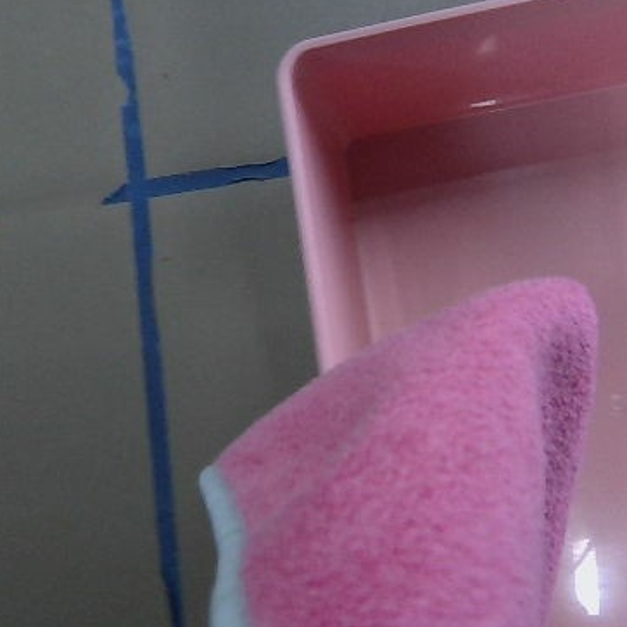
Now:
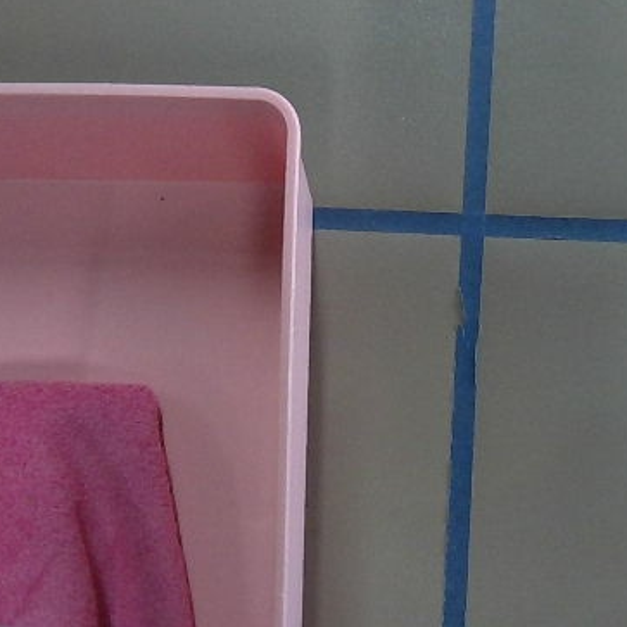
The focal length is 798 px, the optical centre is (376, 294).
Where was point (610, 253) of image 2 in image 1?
out of view
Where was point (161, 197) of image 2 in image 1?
out of view
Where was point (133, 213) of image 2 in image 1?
out of view
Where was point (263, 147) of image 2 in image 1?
out of view
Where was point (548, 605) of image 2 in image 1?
out of view
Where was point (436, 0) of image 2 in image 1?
out of view
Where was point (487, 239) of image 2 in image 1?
out of view
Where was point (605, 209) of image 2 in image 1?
out of view
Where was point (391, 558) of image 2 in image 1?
out of view
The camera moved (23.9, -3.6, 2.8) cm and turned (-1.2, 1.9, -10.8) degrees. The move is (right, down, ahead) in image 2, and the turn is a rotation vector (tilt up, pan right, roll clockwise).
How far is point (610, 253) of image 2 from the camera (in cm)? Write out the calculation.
Same point in image 1: out of view, so can't triangulate
Estimated depth ≈ 35.8 cm
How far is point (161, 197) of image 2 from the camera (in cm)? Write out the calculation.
Same point in image 1: out of view, so can't triangulate
Estimated depth ≈ 36.7 cm
